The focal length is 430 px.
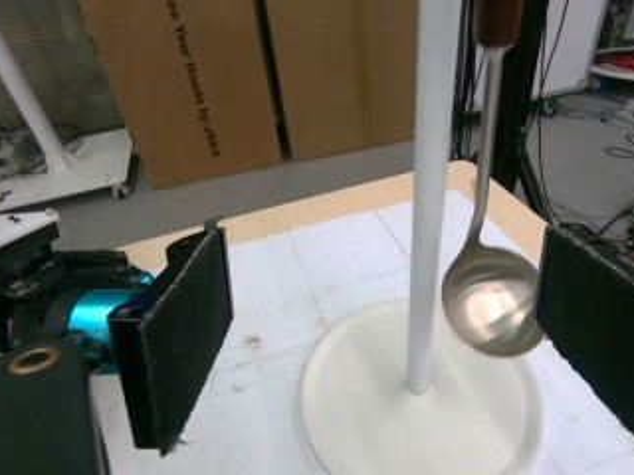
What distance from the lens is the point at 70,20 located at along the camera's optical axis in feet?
7.366

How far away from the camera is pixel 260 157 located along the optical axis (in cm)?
210.0

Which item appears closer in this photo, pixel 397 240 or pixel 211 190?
pixel 397 240

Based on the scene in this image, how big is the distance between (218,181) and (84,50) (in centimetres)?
108.1

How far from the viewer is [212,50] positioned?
178.8 cm

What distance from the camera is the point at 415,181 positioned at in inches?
9.98

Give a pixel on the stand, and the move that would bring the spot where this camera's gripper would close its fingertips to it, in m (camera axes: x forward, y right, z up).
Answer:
[434, 198], offset (0.141, 0.056, 0.029)

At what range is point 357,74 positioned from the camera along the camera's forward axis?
1.960m

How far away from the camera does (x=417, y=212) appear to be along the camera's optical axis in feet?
0.865

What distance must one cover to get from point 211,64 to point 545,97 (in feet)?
5.488

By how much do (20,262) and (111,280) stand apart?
0.071 meters

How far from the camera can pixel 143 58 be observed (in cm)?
175.1

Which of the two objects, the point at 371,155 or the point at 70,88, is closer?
the point at 371,155

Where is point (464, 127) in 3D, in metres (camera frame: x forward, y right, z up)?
(1.382, 0.483, 0.360)

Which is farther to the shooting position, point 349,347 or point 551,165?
point 551,165

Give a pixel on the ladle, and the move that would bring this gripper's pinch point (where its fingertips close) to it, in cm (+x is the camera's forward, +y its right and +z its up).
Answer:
[492, 297], offset (14.5, 9.2, -3.0)

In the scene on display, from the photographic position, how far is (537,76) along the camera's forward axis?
6.734 feet

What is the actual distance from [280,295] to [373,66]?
5.616ft

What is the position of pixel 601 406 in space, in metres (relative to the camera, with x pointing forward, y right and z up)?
(0.342, 0.235, -0.140)
